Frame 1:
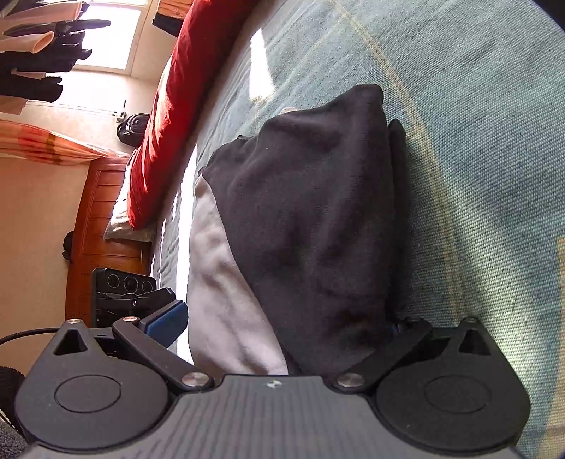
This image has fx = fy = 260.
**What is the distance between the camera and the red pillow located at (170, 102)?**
24.0 inches

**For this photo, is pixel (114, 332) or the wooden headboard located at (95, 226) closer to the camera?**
pixel (114, 332)

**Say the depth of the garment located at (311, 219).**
4.7 inches

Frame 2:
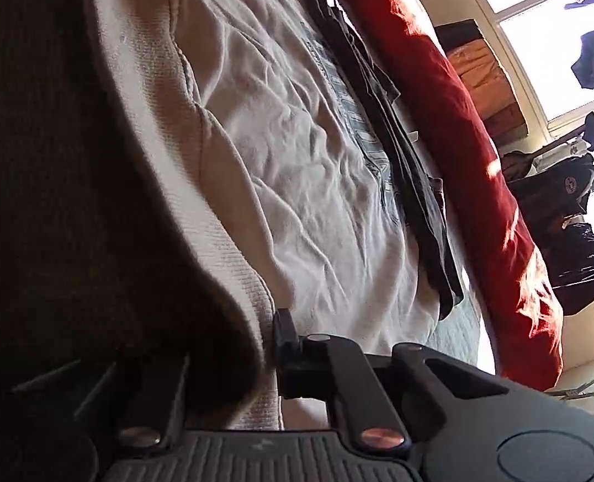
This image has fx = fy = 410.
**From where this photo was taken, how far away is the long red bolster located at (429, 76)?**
31.3 inches

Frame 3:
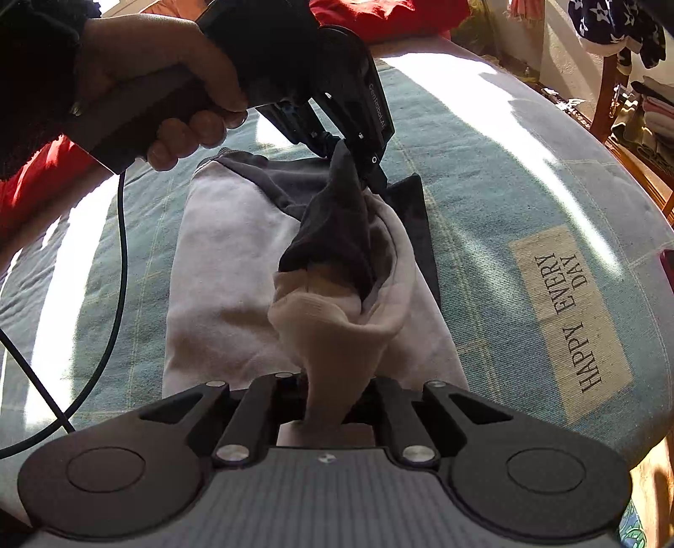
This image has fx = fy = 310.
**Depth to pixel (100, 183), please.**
20.2 inches

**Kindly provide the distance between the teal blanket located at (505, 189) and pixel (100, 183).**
28.4 inches

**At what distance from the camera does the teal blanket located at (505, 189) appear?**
10.2 inches

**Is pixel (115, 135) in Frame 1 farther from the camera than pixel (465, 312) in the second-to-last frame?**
yep

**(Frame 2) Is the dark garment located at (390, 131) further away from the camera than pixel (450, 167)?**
nope

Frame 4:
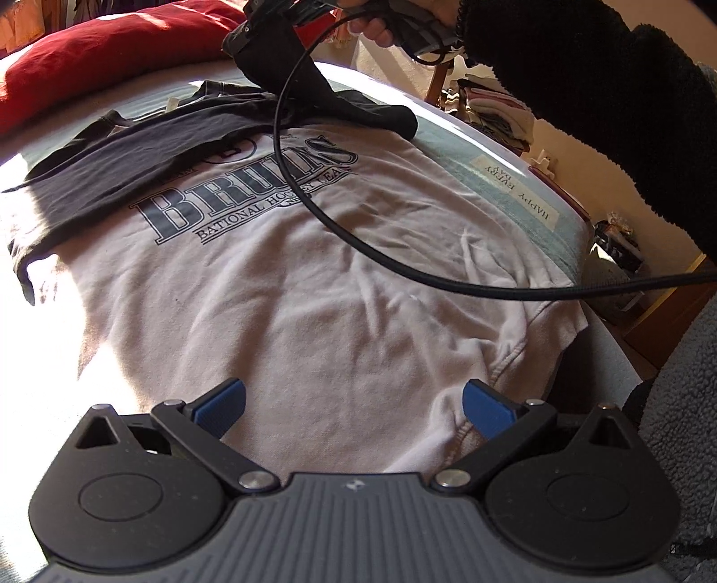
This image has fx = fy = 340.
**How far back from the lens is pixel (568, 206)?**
19.7 inches

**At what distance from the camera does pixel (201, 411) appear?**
3.9 inches

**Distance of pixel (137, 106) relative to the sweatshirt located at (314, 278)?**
17.3 inches

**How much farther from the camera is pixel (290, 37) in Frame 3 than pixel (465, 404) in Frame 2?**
2.1 inches

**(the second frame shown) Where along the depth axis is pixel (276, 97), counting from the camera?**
9.2 inches

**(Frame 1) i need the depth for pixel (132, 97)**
77.3 inches

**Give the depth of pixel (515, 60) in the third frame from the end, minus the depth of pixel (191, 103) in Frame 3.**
80.3 inches

